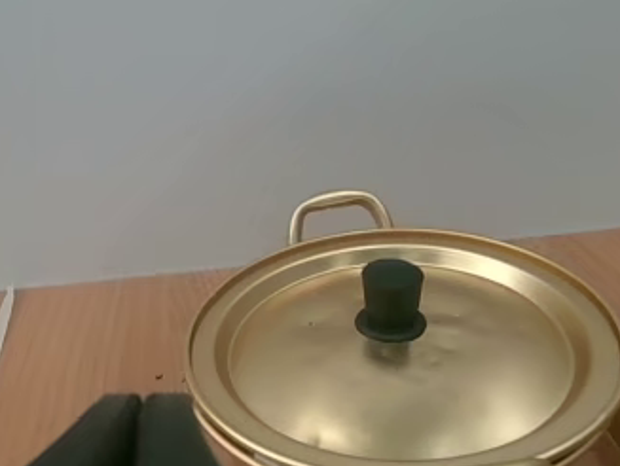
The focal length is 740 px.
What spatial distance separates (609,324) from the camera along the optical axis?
295 mm

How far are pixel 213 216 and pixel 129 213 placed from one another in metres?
0.056

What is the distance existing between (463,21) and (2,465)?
357 millimetres

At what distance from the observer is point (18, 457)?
13.56 inches

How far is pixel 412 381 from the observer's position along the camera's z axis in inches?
10.55

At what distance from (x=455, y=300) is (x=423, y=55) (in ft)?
0.644

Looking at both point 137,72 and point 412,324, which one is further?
point 137,72

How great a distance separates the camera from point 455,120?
485 millimetres

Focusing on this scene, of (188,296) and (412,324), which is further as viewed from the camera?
(188,296)

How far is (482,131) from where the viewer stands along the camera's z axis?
49.1 centimetres

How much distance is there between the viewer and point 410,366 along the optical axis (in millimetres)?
275

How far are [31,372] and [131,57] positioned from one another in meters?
0.195

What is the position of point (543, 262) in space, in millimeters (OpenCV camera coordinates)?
(101, 13, 337)

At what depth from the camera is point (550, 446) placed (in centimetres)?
23.3

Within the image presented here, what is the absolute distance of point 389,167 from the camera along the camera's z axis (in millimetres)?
494

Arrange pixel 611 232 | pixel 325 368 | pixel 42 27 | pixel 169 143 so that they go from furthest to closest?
pixel 611 232, pixel 169 143, pixel 42 27, pixel 325 368

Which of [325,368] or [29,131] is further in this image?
[29,131]

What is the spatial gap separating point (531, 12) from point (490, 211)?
0.429 ft

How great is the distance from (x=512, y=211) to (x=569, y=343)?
23.8cm

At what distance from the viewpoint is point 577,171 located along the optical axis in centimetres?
51.3

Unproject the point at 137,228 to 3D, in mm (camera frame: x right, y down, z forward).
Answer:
(-117, -3, 489)

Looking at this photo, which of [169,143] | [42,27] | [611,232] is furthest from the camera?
[611,232]

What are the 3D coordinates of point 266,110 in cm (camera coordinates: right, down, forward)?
(-2.8, -7.6, 46.4)
